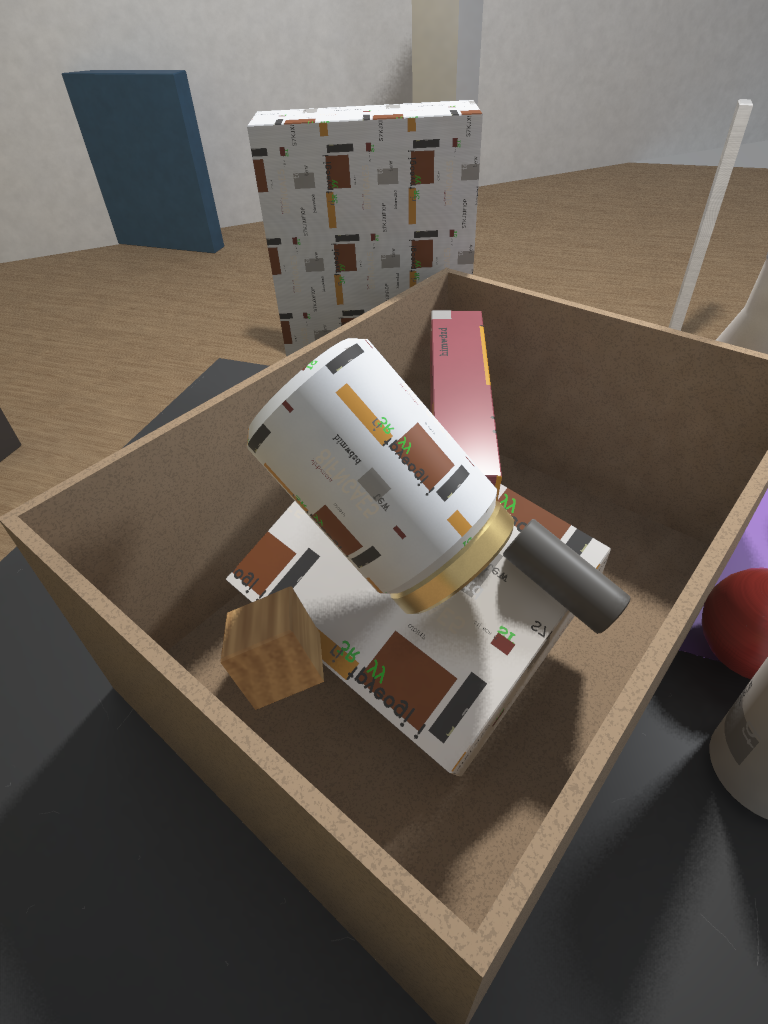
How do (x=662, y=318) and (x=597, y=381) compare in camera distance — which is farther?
(x=662, y=318)

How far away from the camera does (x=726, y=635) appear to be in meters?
0.388

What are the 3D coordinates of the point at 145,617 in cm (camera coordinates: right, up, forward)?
(-16.6, -7.3, 41.4)

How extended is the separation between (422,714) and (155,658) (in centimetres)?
15.5

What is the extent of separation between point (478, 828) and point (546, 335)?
368mm

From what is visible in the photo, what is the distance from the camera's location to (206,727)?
24.2 cm

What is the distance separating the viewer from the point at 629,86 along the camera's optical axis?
378.3 cm

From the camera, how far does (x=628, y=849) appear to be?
13.37 inches

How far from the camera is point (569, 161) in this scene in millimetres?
3963

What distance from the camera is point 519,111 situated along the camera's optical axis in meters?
3.649

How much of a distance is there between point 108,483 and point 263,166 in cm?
29.1

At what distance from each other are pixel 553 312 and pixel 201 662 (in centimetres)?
38.2

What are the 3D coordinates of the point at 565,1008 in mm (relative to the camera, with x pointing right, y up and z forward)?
(88, -242, 291)

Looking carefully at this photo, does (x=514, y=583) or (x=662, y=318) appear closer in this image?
(x=514, y=583)

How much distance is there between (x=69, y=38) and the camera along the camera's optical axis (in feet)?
9.033

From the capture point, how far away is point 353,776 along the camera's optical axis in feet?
1.223

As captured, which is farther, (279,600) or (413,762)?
(413,762)
